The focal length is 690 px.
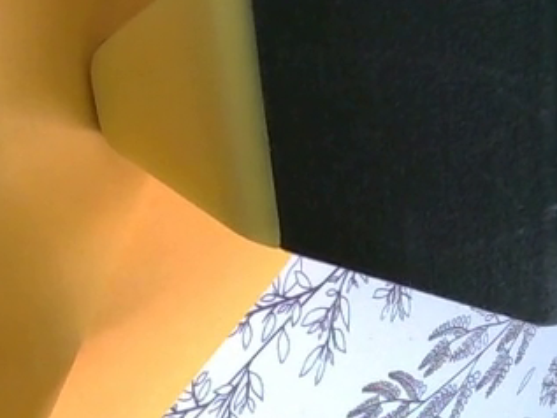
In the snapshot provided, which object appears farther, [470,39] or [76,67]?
[76,67]

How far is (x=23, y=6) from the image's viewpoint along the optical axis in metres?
0.096

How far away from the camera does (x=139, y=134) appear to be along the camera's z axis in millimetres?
95

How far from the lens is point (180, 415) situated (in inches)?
5.05

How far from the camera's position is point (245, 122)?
78 mm

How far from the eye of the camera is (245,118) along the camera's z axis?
0.255 ft

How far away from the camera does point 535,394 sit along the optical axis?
8.83 inches

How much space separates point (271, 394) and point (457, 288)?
7.9 centimetres

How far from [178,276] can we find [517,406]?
0.140 metres

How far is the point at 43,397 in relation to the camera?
0.108 metres

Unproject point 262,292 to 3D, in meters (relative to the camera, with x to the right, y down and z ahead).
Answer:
(-0.003, 0.017, 0.137)

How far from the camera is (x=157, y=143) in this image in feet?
0.302

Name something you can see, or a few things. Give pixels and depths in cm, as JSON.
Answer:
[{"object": "paper", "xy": [43, 137], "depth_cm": 10.1}]

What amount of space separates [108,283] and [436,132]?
0.213 ft

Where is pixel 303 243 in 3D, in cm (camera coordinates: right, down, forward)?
(0.3, 0.4, 8.0)

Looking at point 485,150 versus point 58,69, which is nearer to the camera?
point 485,150

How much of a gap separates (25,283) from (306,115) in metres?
0.054

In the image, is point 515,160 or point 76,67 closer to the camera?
point 515,160
